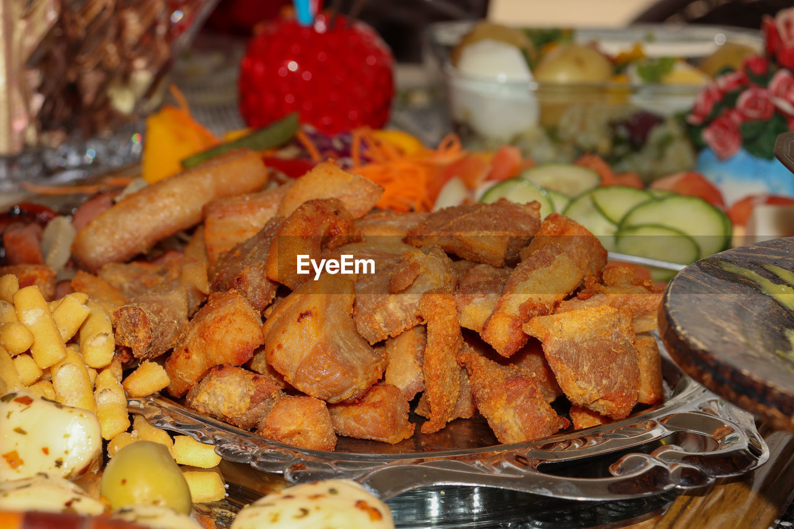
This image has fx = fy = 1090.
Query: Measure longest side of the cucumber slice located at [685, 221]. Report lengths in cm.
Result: 5.3 centimeters
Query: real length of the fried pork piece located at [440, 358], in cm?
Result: 5.2 centimeters
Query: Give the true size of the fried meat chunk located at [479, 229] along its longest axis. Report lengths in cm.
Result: 5.6 centimeters
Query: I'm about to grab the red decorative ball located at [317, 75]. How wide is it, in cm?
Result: 10.5 centimeters
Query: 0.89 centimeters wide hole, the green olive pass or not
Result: no
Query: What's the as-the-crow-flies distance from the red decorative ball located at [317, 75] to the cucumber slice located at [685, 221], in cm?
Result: 28.3 centimeters
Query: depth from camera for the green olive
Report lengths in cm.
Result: 34.8 centimeters
